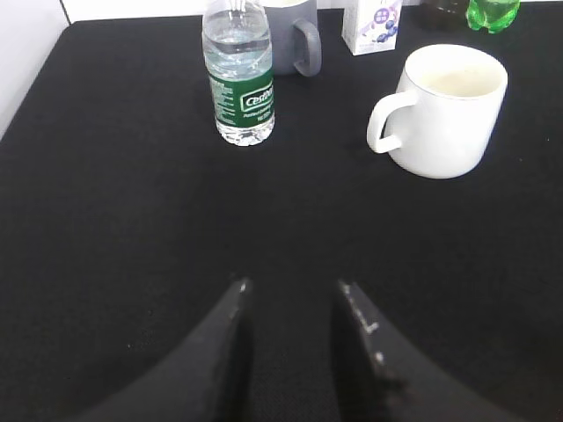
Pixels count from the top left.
Check: point [218, 39] nearer than 20 centimetres to camera?
[A] No
[B] Yes
A
Along the camera's viewing axis, how much farther is point [26, 138] than point [442, 96]?
[A] 25.0 centimetres
[B] 15.8 centimetres
[C] 9.9 centimetres
[D] 6.2 centimetres
C
Is point [521, 396] nearer to the camera than point [96, 25], or the other way round?
[A] point [521, 396]
[B] point [96, 25]
A
what depth is point [218, 52] at
[A] 17.9 centimetres
[B] 36.1 centimetres
[C] 8.9 centimetres
B
